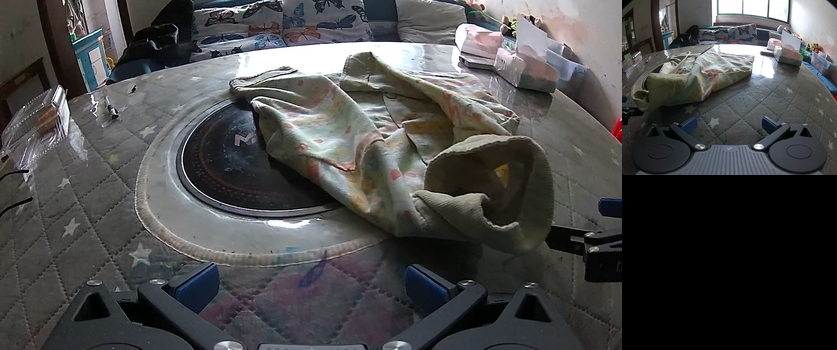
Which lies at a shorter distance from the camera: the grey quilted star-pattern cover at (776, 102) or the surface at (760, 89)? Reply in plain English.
Pretty sure it's the grey quilted star-pattern cover at (776, 102).
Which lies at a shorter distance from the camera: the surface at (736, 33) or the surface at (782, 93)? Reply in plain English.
Pretty sure it's the surface at (782, 93).
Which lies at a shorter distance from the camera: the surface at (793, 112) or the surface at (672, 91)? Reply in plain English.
Pretty sure it's the surface at (672, 91).
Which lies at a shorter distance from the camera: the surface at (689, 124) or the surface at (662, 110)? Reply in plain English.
Pretty sure it's the surface at (689, 124).
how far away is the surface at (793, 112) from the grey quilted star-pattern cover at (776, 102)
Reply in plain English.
Looks like 4.5 cm.
